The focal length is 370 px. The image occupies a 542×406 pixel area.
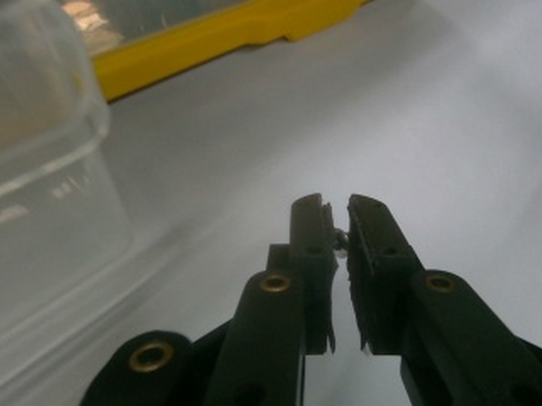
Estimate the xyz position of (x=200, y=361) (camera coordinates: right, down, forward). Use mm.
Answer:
(-12, 27, 63)

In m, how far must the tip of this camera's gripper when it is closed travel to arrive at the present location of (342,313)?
0.04

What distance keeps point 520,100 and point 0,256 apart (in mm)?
278

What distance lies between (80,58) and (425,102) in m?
0.17

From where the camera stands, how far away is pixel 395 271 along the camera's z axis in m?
0.07

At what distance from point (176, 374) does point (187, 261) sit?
0.09 meters

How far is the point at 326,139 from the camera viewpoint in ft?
0.59

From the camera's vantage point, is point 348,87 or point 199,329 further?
point 348,87

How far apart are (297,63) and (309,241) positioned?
15.0cm

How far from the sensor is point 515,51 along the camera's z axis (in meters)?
0.24

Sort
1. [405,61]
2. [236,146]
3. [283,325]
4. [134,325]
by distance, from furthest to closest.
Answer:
[405,61] > [236,146] > [134,325] > [283,325]

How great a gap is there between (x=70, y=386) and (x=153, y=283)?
0.04 metres

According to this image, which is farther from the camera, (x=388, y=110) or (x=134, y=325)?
(x=388, y=110)

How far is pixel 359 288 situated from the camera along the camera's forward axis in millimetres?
83

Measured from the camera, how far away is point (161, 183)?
0.511ft

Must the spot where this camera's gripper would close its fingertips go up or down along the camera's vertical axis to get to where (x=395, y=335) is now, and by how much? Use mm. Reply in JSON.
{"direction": "down", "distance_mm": 21}

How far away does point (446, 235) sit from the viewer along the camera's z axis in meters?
0.16

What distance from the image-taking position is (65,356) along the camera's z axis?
0.396ft

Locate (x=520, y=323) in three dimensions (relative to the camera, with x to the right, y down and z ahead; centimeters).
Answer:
(10.6, 5.2, 14.7)

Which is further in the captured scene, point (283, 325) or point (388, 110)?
point (388, 110)

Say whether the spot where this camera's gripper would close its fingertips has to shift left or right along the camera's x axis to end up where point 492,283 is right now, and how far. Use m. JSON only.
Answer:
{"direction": "right", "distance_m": 0.079}

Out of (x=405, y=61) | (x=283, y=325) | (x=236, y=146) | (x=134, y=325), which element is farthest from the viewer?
(x=405, y=61)

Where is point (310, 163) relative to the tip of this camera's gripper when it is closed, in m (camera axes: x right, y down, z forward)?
(0.000, -0.026, 0.060)

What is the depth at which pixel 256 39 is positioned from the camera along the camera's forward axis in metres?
0.19

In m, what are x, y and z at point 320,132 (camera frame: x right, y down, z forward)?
(0.025, -0.035, 0.182)

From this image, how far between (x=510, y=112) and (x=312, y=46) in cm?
12.7

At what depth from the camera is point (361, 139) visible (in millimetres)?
184
